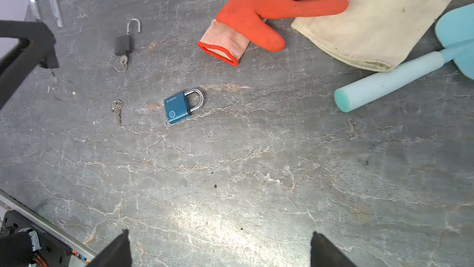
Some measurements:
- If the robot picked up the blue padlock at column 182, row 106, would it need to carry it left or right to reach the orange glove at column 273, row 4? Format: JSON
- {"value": "right"}
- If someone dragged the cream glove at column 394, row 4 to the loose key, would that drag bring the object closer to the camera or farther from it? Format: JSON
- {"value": "farther"}
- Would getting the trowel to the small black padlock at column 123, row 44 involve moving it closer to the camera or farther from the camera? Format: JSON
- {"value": "farther"}
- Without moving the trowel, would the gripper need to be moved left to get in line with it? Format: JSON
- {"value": false}
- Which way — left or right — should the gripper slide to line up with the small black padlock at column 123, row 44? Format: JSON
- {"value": "left"}
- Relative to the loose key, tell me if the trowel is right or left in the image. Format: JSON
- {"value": "right"}
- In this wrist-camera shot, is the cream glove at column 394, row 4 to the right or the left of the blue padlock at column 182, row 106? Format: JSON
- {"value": "right"}
